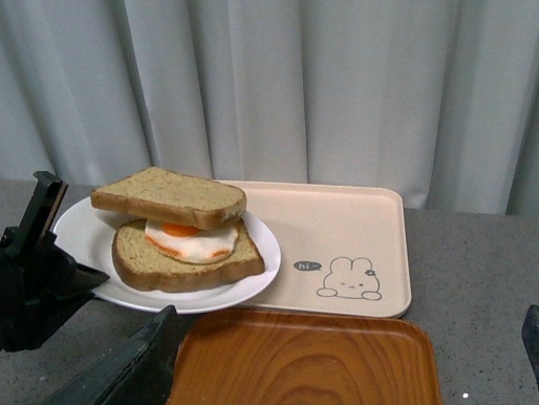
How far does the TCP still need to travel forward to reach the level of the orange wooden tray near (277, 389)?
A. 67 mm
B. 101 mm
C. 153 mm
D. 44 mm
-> C. 153 mm
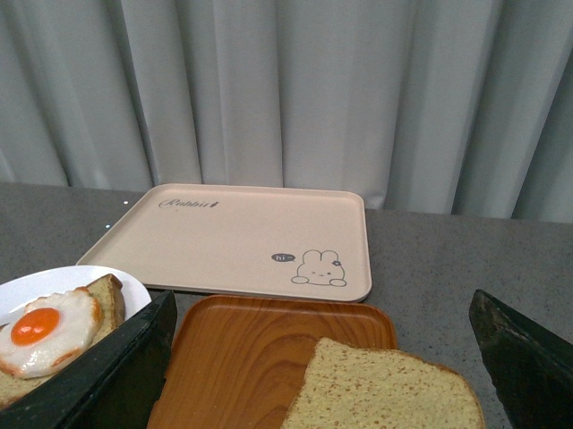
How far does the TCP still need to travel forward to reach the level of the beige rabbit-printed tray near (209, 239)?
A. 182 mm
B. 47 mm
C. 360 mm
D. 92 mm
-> C. 360 mm
